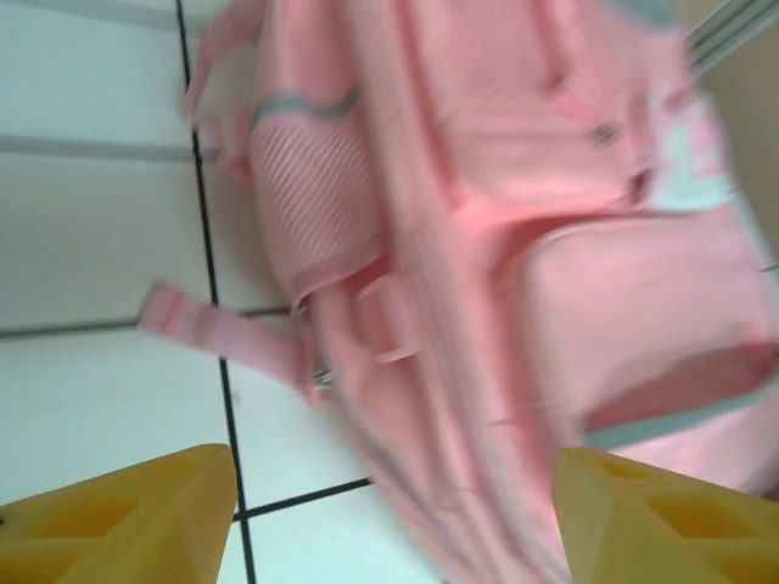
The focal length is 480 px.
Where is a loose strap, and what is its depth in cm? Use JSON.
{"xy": [219, 329], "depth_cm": 25.6}
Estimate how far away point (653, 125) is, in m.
0.276
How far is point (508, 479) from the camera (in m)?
0.189
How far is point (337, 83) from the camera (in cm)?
22.5
